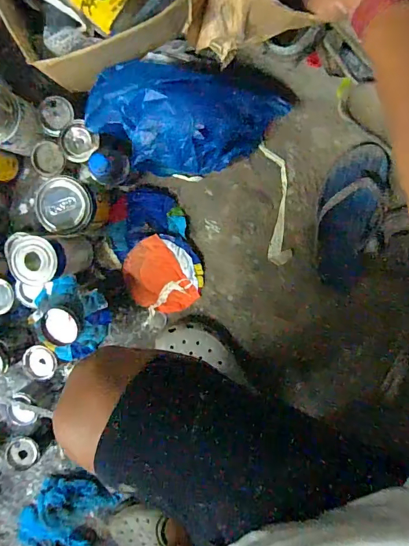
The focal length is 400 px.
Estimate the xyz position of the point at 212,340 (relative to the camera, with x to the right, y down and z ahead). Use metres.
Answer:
(0.017, 0.137, 0.814)

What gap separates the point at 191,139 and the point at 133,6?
0.679ft

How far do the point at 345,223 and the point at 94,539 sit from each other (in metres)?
0.877

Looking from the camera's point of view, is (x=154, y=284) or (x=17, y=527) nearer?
(x=154, y=284)

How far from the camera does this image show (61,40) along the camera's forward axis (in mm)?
633

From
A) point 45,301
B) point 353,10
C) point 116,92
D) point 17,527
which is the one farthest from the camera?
point 17,527

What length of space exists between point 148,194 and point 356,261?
0.436m

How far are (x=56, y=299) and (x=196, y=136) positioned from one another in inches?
16.16

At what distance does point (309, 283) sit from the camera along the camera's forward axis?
811mm

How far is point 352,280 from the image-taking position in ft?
2.566

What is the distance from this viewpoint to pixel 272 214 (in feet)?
2.663

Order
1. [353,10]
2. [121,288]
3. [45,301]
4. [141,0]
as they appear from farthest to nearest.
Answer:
[121,288] > [45,301] > [141,0] > [353,10]

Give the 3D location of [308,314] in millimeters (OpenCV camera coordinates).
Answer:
(212, 85, 814)

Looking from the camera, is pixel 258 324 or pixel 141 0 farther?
pixel 258 324

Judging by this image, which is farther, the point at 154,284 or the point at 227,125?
the point at 154,284

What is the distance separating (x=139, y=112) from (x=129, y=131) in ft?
0.112

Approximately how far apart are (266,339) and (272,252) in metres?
0.179

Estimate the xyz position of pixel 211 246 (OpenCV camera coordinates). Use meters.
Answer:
(0.015, -0.055, 0.830)

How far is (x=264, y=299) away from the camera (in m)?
0.831

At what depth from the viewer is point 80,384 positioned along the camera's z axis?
1.377ft

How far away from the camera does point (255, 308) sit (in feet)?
2.732

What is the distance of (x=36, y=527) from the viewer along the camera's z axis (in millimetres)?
896

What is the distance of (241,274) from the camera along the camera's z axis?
2.725ft
